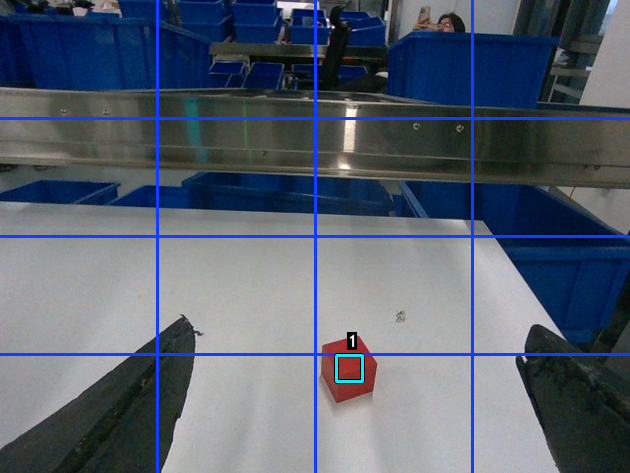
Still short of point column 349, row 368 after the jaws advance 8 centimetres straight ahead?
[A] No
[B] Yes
[B] Yes
